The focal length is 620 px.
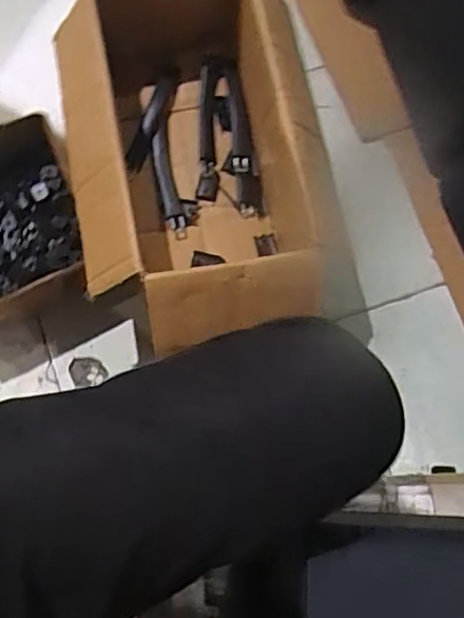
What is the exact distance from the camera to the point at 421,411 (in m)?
0.912

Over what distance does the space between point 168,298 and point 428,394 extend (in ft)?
1.411

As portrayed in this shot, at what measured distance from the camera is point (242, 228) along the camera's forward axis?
84.9 cm

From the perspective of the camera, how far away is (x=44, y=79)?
2.762 ft

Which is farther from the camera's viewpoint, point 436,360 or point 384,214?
point 384,214

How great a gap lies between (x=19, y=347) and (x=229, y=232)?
338 mm

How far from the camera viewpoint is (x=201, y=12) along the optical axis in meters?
0.837

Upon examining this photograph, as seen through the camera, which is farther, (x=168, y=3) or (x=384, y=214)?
(x=384, y=214)

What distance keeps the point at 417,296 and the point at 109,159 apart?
49.5cm

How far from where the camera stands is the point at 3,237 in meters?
0.854

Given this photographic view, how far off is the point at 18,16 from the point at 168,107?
1.030ft

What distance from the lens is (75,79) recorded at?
82.4 centimetres

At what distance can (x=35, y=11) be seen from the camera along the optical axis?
953mm

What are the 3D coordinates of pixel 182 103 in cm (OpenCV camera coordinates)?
(-7.3, -29.4, 88.3)

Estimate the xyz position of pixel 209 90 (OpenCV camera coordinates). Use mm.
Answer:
(-36, -320, 905)

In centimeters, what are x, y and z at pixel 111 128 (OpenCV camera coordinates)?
(-16.1, -24.0, 80.4)

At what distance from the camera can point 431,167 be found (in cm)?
98.0

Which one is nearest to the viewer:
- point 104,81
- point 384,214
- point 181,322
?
point 181,322

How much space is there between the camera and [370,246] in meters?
0.983

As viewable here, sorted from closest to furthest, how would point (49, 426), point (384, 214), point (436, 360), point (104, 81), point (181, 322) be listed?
point (49, 426), point (181, 322), point (104, 81), point (436, 360), point (384, 214)

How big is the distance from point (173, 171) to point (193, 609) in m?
0.550

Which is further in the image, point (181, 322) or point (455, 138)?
point (455, 138)

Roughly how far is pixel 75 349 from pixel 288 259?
35.3 centimetres
